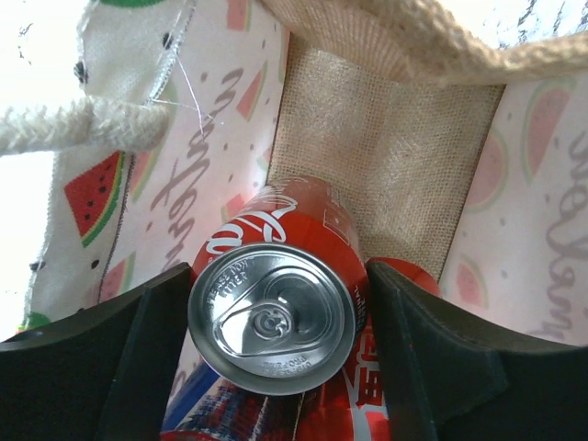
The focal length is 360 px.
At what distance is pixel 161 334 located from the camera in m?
0.112

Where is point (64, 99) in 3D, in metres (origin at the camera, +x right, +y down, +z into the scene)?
(-0.042, -0.023, 0.065)

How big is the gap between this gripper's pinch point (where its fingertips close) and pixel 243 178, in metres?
0.064

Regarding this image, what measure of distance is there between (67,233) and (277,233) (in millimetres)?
54

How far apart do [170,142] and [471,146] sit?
15.6 cm

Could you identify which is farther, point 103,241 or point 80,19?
point 103,241

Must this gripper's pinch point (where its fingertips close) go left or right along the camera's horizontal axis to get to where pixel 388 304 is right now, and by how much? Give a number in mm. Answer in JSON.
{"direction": "right", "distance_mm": 37}

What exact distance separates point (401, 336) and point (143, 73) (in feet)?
0.316

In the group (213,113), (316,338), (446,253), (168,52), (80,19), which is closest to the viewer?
(80,19)

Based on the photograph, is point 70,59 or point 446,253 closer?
point 70,59

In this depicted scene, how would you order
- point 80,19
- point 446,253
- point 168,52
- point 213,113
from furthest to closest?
1. point 446,253
2. point 213,113
3. point 168,52
4. point 80,19

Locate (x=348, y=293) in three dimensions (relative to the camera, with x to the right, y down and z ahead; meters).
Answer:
(0.015, 0.021, 0.109)

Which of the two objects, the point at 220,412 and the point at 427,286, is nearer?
the point at 220,412

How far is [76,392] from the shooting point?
0.069m

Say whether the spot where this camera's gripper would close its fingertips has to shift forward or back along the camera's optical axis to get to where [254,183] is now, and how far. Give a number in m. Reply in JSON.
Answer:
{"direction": "forward", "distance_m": 0.055}

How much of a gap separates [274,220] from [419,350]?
5.6cm

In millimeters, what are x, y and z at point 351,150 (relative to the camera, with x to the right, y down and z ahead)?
(31, -43, 205)

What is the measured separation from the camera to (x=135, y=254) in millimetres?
122

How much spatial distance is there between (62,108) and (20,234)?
0.108 ft

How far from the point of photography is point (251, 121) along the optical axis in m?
0.172

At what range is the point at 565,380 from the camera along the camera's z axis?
0.046m

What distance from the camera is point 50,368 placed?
61mm

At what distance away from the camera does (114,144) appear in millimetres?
81

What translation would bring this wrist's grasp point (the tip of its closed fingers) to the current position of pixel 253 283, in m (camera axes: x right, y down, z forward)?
(-0.006, -0.001, -0.041)

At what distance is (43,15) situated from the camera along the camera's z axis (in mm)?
62

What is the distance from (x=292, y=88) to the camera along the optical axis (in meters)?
0.201
